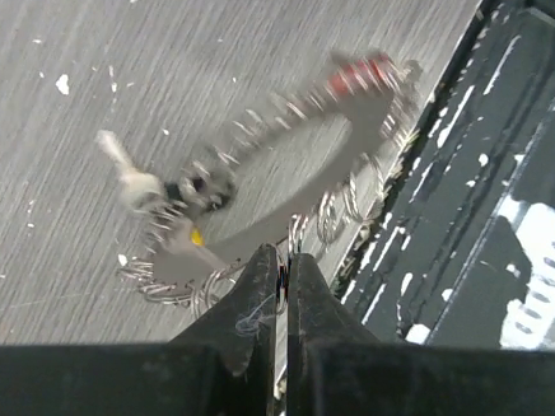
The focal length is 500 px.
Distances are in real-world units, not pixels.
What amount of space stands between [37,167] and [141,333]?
11.4 cm

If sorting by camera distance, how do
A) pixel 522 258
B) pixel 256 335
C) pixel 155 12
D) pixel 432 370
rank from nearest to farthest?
1. pixel 432 370
2. pixel 256 335
3. pixel 155 12
4. pixel 522 258

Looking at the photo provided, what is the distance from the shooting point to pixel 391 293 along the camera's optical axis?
0.303 m

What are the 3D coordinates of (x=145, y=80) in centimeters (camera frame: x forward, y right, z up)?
(28.4, -7.5, 7.2)

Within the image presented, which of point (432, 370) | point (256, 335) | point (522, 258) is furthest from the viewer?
point (522, 258)

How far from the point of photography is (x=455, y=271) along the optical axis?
303 millimetres

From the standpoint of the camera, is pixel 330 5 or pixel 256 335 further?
pixel 330 5

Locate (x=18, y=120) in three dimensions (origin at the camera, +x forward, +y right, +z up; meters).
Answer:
(0.283, -0.147, 0.050)

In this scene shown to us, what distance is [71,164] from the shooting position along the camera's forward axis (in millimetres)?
286

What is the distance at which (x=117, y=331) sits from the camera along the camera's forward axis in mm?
297

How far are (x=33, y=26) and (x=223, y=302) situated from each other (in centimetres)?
24.8

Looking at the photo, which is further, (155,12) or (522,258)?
(522,258)

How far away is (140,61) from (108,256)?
0.373 feet

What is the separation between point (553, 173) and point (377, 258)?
0.119m

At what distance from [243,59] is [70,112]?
4.05 inches

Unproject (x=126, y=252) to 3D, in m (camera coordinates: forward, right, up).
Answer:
(0.293, -0.088, -0.026)

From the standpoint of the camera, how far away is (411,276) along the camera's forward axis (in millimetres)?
303

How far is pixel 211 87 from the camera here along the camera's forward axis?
287 millimetres

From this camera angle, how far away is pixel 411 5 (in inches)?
11.34

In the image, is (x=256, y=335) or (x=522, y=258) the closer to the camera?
(x=256, y=335)

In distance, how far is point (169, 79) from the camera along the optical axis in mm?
285

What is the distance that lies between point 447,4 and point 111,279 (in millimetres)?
255

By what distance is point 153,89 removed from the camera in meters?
0.285
